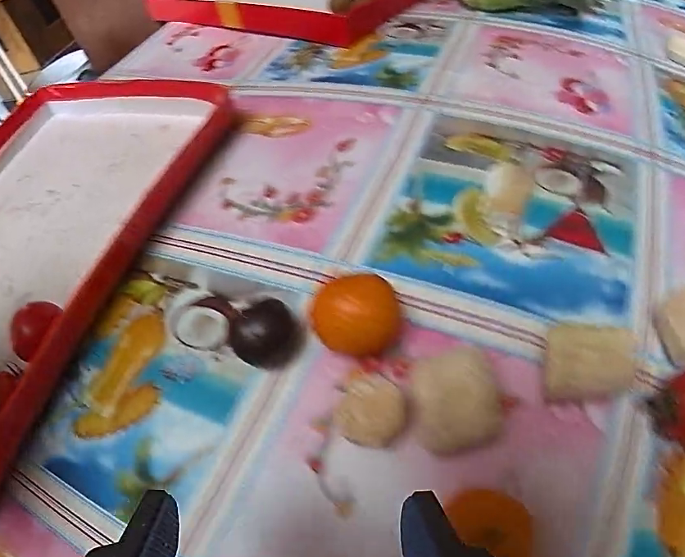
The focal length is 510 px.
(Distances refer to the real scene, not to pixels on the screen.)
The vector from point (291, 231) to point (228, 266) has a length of 36 millimeters.
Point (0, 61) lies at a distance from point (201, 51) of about 1911 millimeters.
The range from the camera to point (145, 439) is 195 millimeters.
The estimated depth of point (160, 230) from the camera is 274 millimeters.
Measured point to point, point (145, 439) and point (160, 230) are 126 millimeters apart.
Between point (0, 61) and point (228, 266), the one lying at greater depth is point (0, 61).
